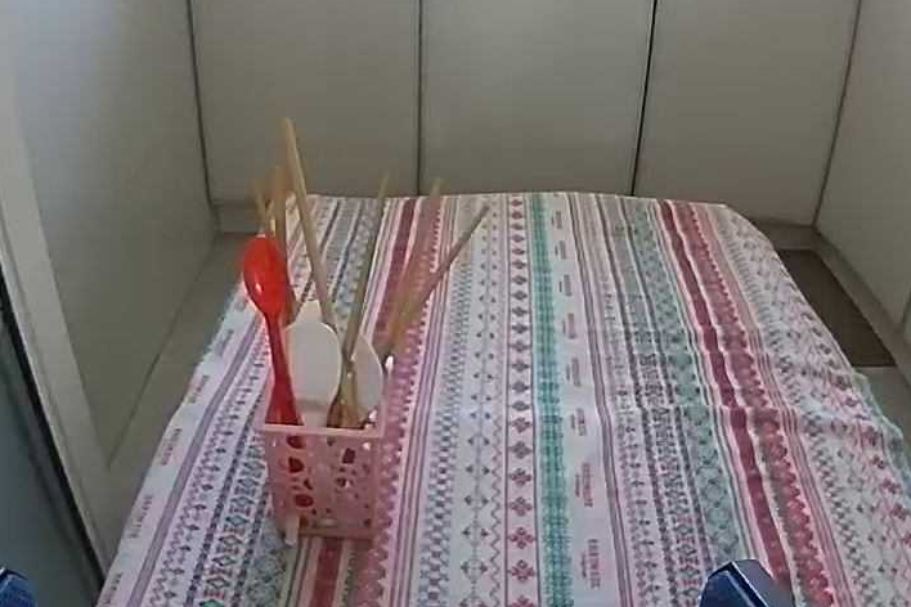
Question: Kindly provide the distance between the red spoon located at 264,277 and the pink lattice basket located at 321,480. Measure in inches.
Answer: about 5.2 in

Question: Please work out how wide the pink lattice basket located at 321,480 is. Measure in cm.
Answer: about 7.2 cm

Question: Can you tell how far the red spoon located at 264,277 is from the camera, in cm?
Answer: about 46.5 cm

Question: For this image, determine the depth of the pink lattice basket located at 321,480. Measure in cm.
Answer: about 49.1 cm

